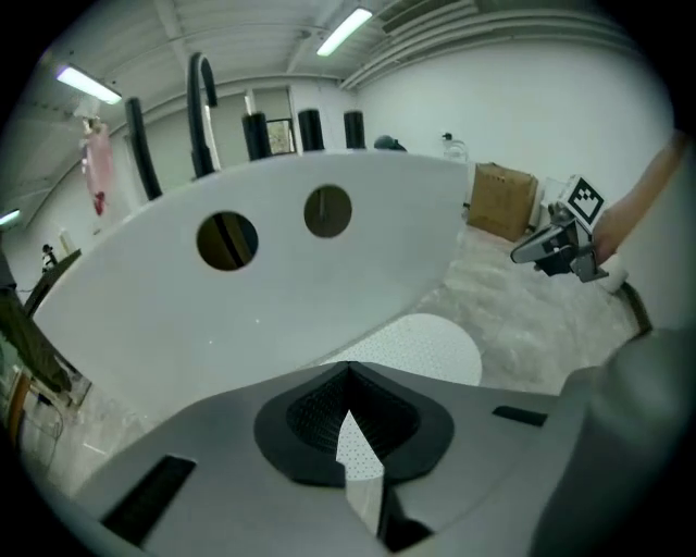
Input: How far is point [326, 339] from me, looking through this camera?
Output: about 0.519 metres
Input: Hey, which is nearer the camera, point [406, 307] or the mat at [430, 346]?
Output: the mat at [430, 346]
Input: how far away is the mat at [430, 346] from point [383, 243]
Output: about 0.410 metres
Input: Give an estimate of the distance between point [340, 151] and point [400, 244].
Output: about 0.305 metres
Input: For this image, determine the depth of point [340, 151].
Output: about 0.276 metres
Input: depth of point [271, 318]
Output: about 0.373 metres
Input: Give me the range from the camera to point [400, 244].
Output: about 0.480 metres
